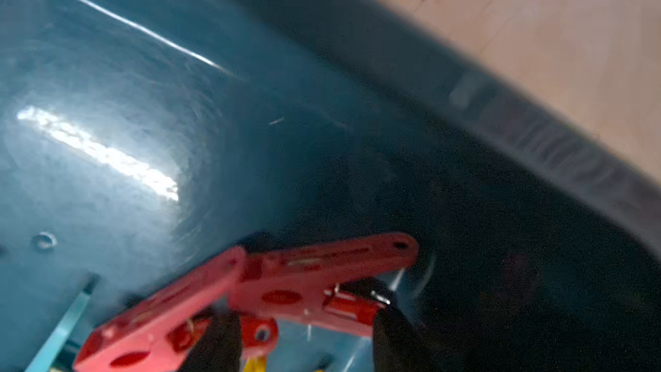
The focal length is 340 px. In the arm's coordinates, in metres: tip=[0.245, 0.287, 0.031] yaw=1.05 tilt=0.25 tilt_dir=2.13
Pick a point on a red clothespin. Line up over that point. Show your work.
Red clothespin: pixel (287, 286)
Spot straight below the gripper: (301, 329)
Offset right in the picture ≈ -0.004 m
Offset up in the picture ≈ 0.015 m
Picture right, in the arm's axes = (cos(yaw), sin(yaw)) = (cos(1.05), sin(1.05)) = (0.498, 0.867)
Picture up, in the arm's axes = (-sin(yaw), cos(yaw)) = (-0.867, 0.498)
Move = offset right · picture right + offset up · picture up = -0.004 · (0.498, 0.867) + 0.015 · (-0.867, 0.498) = (-0.015, 0.004) m
New position = tip + move = (0.245, 0.287) + (-0.015, 0.004) = (0.230, 0.291) m
Length of the move = √((-0.015)² + 0.004²) = 0.016 m
Already lined up (within 0.02 m)? 0.016 < 0.02, so yes
